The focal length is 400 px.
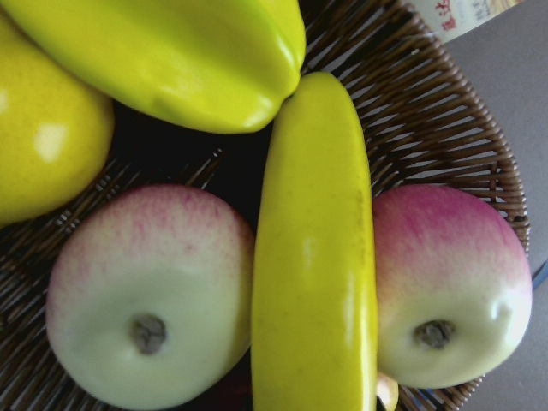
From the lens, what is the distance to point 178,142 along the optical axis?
179mm

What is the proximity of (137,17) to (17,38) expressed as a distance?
3.4 cm

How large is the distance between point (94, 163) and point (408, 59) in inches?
4.84

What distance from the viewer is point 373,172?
0.200 m

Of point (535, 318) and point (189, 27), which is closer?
point (189, 27)

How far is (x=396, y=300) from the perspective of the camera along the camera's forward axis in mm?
135

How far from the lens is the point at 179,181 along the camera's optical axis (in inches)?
7.25

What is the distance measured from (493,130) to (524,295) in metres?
0.067

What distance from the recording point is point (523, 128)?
0.711 feet

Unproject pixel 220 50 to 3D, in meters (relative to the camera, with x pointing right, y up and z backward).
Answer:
(-0.016, 0.045, -0.117)

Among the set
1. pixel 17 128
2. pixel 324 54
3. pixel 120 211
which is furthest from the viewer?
pixel 324 54

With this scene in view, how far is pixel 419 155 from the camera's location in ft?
0.621

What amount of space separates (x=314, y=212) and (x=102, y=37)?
3.04 inches

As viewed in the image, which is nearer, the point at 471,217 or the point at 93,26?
the point at 93,26

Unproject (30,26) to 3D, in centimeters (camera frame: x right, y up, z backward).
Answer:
(-6.7, 4.9, -10.8)

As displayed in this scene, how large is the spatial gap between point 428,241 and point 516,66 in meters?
0.131

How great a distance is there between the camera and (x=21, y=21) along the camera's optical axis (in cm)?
10.8

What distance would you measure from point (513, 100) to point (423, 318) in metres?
0.143

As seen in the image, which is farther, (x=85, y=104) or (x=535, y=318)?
(x=535, y=318)

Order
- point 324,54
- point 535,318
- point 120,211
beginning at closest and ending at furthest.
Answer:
point 120,211, point 324,54, point 535,318

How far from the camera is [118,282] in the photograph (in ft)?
0.392

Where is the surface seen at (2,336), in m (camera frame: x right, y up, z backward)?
(-0.116, -0.057, -0.168)

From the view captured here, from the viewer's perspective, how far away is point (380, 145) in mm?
193
